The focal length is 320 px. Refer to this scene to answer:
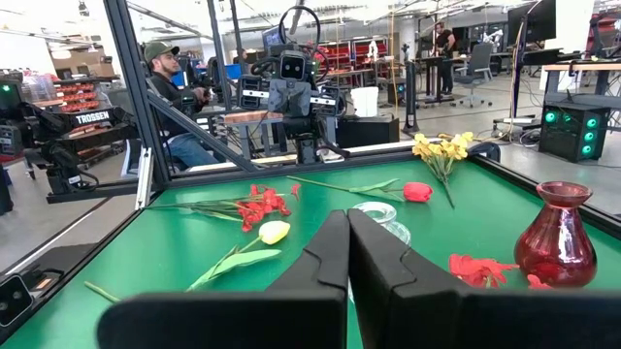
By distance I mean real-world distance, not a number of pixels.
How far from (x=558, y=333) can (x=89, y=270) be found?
1.843ft

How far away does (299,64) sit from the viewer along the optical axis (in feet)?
1.903

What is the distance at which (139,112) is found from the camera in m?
0.704

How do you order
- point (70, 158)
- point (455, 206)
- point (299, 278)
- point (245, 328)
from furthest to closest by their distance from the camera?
point (70, 158) → point (455, 206) → point (299, 278) → point (245, 328)

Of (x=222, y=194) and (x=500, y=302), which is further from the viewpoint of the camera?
(x=222, y=194)

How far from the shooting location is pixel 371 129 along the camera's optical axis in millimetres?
2974

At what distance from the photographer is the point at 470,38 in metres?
5.073

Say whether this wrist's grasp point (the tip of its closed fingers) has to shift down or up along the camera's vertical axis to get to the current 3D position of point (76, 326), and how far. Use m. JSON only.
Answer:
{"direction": "down", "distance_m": 0.155}

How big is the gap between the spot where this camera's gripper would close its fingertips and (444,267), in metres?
0.322

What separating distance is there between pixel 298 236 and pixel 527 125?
14.759ft

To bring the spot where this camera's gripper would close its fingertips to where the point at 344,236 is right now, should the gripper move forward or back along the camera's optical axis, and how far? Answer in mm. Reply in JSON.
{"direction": "back", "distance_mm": 28}

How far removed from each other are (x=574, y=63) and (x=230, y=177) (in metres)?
3.903

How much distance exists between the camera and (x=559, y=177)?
2736mm

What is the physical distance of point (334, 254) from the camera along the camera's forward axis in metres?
0.071

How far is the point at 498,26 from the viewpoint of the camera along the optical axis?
4996 millimetres

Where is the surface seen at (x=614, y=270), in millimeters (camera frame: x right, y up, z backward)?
(335, -107, -339)

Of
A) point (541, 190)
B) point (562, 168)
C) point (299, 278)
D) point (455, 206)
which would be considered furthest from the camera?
point (562, 168)

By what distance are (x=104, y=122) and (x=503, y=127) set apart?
4.718m

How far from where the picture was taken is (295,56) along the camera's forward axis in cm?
57.3

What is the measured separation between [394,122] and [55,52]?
4560 millimetres

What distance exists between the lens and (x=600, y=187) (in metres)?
2.474

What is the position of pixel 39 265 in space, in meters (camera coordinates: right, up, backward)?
(-0.394, -0.136, -0.454)

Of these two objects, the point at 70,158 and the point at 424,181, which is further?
the point at 70,158

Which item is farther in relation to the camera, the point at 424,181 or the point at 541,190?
the point at 424,181

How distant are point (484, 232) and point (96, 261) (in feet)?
1.906

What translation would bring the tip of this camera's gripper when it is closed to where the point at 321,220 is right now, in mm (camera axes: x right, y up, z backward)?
(12, -62, -420)

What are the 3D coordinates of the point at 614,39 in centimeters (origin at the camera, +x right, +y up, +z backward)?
(318.7, 138.9, -323.8)
